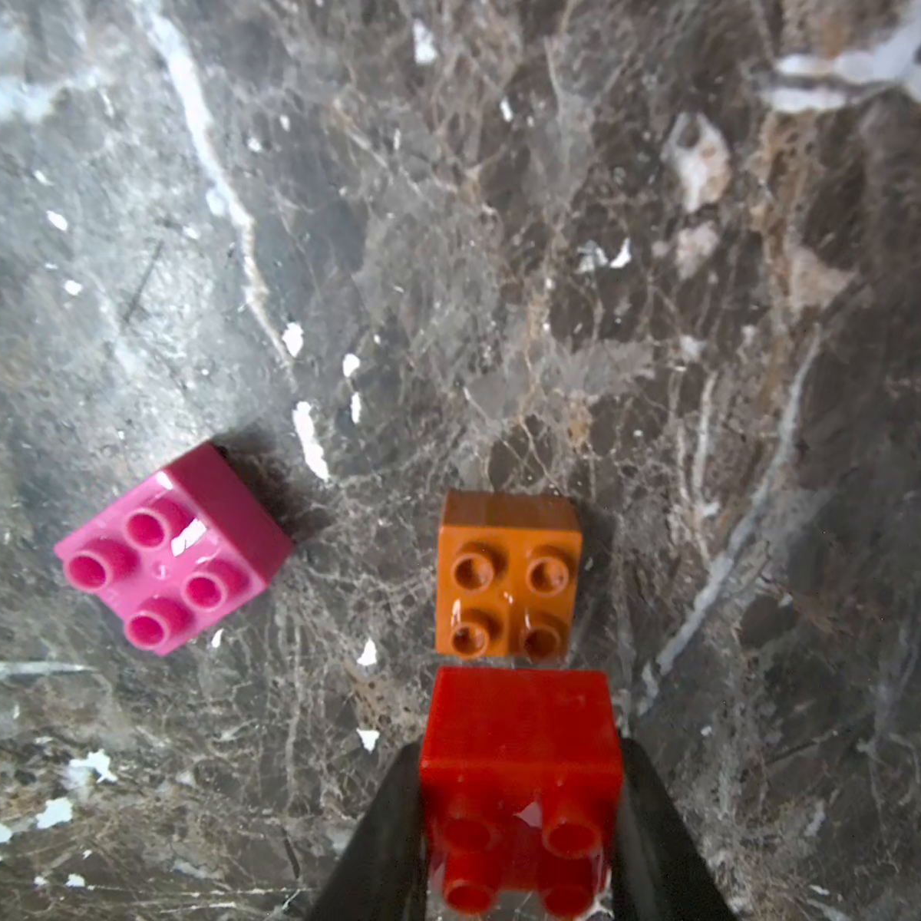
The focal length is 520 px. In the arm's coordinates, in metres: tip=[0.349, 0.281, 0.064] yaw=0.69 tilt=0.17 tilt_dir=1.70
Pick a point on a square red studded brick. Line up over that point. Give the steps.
Square red studded brick: at (518, 717)
Going straight down, the gripper lands at: (513, 768)
Error right in the image ≈ 0.001 m
Error up in the image ≈ 0.015 m
Image right, in the arm's axes = (cos(yaw), sin(yaw)) = (cos(0.69), sin(0.69)) = (0.771, 0.637)
Image up, in the arm's axes = (-sin(yaw), cos(yaw)) = (-0.637, 0.771)
Move = error right × image right + error up × image up = 0.001 × (0.771, 0.637) + 0.015 × (-0.637, 0.771) = (-0.009, 0.012) m
New position = tip + move = (0.349, 0.281) + (-0.009, 0.012) = (0.340, 0.293) m
Distance to move = √((-0.009)² + 0.012²) = 0.015 m
Already lined up (within 0.02 m)? 0.015 < 0.02, so yes
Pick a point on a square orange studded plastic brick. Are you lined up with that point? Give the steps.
Square orange studded plastic brick: at (509, 574)
Going straight down, the gripper lands at: (513, 768)
Error right in the image ≈ 0.001 m
Error up in the image ≈ 0.022 m
Image right, in the arm's axes = (cos(yaw), sin(yaw)) = (cos(0.69), sin(0.69)) = (0.771, 0.637)
Image up, in the arm's axes = (-sin(yaw), cos(yaw)) = (-0.637, 0.771)
Move = error right × image right + error up × image up = 0.001 × (0.771, 0.637) + 0.022 × (-0.637, 0.771) = (-0.013, 0.018) m
New position = tip + move = (0.349, 0.281) + (-0.013, 0.018) = (0.336, 0.299) m
Distance to move = √((-0.013)² + 0.018²) = 0.022 m
Lined up (within 0.02 m)? 0.022 ≥ 0.02, so no
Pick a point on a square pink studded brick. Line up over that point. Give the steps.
Square pink studded brick: at (170, 551)
Going straight down, the gripper lands at: (513, 768)
Error right in the image ≈ -0.071 m
Error up in the image ≈ 0.029 m
Image right, in the arm's axes = (cos(yaw), sin(yaw)) = (cos(0.69), sin(0.69)) = (0.771, 0.637)
Image up, in the arm's axes = (-sin(yaw), cos(yaw)) = (-0.637, 0.771)
Move = error right × image right + error up × image up = -0.071 × (0.771, 0.637) + 0.029 × (-0.637, 0.771) = (-0.073, -0.023) m
New position = tip + move = (0.349, 0.281) + (-0.073, -0.023) = (0.276, 0.258) m
Distance to move = √((-0.073)² + (-0.023)²) = 0.077 m
Already lined up (within 0.02 m)? 0.077 ≥ 0.02, so no
